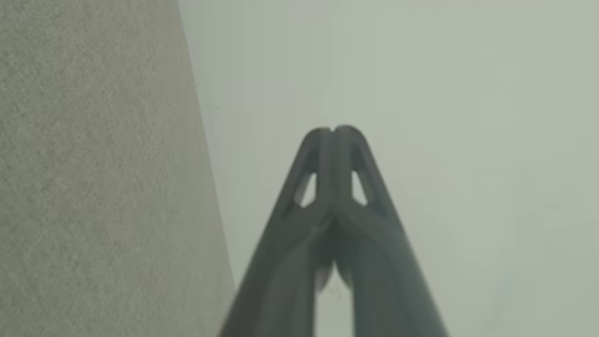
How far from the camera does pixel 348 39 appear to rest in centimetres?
61.1

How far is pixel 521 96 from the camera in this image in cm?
64.4

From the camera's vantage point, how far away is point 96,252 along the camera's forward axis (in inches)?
10.94

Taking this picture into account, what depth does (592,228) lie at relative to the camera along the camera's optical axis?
0.718 meters

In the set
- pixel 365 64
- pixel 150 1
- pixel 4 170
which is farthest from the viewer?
pixel 365 64

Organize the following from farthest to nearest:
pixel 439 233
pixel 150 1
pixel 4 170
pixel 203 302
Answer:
pixel 439 233 > pixel 203 302 > pixel 150 1 > pixel 4 170

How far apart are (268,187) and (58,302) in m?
0.541

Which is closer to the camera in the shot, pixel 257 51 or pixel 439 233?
pixel 257 51

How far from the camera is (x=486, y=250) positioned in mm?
772

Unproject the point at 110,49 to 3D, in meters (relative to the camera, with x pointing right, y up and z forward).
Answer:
(-0.106, 0.068, 0.281)

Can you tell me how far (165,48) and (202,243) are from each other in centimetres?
18.0

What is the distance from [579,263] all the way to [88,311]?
74.3 centimetres

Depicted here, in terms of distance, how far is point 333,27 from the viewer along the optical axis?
23.69 inches

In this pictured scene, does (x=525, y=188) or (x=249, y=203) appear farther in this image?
(x=249, y=203)

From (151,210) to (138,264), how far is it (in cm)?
3.7

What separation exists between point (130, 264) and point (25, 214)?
106mm

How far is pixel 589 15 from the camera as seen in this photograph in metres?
0.559

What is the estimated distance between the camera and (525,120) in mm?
666

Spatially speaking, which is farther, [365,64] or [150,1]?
[365,64]

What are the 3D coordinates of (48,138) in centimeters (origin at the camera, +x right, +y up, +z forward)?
(-11.2, 1.4, 23.0)

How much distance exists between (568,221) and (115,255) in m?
0.660

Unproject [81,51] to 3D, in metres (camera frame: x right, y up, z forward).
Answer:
(-0.109, 0.060, 0.252)

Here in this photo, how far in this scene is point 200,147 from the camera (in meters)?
0.451
